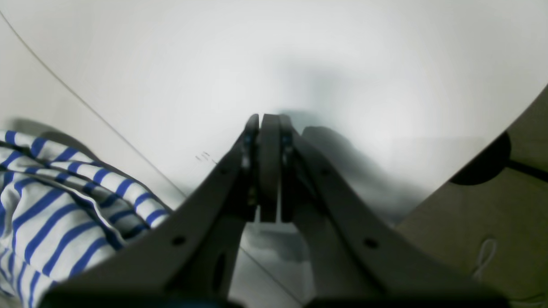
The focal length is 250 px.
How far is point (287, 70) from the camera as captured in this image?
0.156m

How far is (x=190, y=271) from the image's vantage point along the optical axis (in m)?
0.053

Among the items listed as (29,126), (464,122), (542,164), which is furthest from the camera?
(542,164)

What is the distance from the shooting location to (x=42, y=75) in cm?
18.8

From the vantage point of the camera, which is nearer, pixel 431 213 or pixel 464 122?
pixel 464 122

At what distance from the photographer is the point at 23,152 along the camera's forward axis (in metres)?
0.197

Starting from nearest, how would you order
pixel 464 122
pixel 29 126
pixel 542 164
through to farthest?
1. pixel 464 122
2. pixel 29 126
3. pixel 542 164

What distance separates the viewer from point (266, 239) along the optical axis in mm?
175

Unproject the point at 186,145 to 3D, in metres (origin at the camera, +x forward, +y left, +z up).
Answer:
(0.177, 0.063, 0.006)

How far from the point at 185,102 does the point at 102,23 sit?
8.3 cm

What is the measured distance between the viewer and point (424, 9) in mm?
137

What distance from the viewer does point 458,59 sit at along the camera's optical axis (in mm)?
138

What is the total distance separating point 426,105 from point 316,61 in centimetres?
7.0

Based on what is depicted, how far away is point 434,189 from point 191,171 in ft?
0.528

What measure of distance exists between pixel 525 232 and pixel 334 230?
1099 mm

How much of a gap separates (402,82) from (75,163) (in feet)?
0.790

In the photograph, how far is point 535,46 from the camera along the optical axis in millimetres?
129

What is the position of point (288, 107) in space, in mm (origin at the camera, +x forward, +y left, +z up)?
(160, -9, 30)

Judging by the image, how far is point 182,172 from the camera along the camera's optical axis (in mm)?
181

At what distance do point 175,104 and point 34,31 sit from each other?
0.125 m

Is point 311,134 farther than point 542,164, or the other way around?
point 542,164

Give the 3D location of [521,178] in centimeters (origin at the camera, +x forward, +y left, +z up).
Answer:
(76.4, -77.9, -7.8)

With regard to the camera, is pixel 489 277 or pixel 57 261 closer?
pixel 57 261
